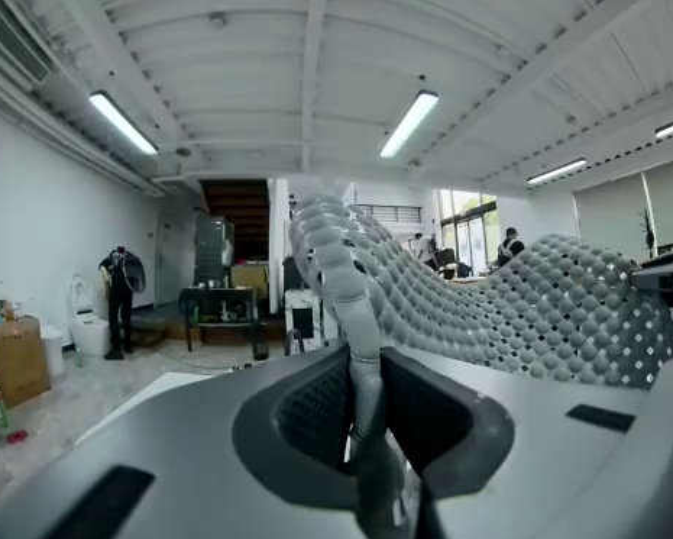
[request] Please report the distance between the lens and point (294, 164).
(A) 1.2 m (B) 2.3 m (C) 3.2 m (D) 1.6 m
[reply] (C)
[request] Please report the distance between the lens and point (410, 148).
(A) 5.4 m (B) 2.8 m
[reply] (B)
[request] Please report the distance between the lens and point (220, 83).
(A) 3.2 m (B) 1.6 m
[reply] (B)
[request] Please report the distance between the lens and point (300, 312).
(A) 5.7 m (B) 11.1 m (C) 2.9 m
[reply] (C)
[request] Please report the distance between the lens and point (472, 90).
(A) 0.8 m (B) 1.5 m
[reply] (B)
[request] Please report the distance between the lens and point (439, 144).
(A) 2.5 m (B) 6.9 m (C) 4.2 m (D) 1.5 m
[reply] (A)
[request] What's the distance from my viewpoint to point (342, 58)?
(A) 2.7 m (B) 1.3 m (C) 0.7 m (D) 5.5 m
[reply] (B)
